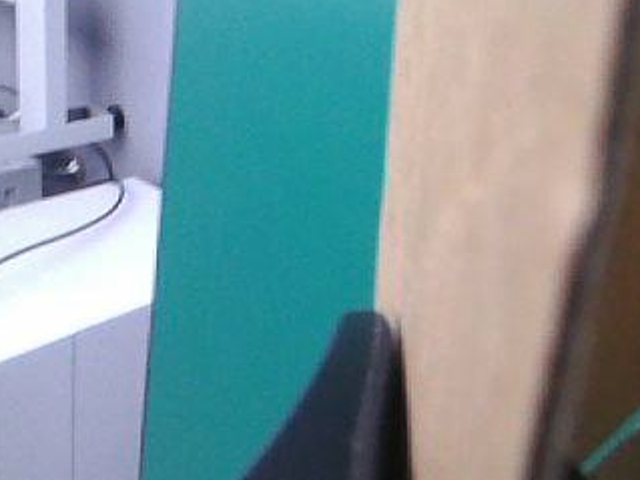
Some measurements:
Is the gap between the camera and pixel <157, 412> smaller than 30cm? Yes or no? no
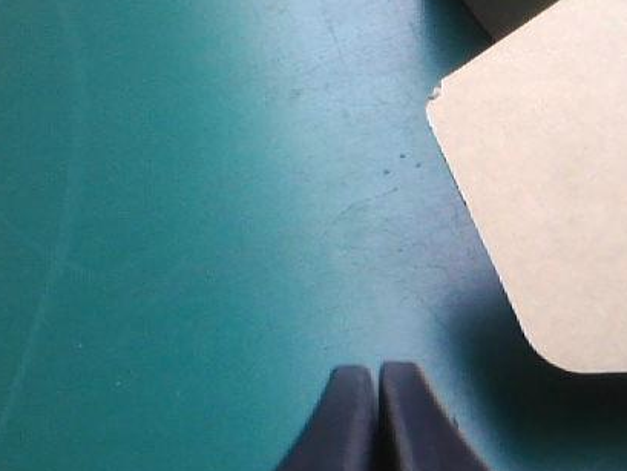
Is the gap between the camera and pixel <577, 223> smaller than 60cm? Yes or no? yes
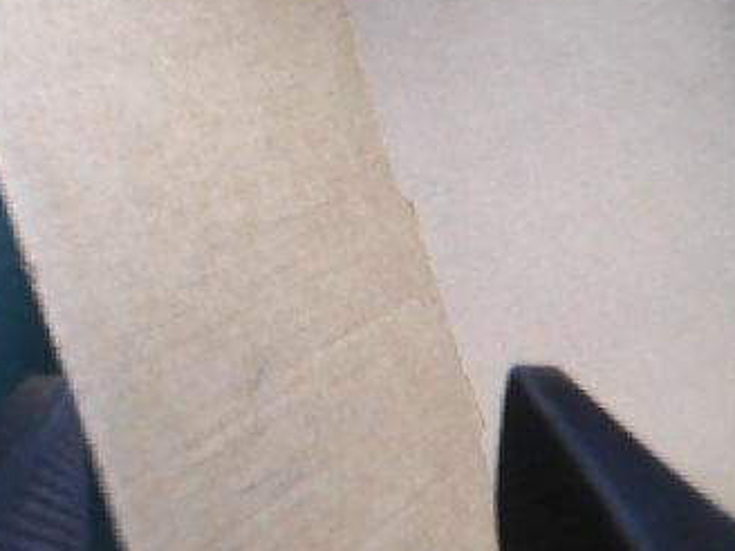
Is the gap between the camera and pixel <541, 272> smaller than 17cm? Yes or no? no
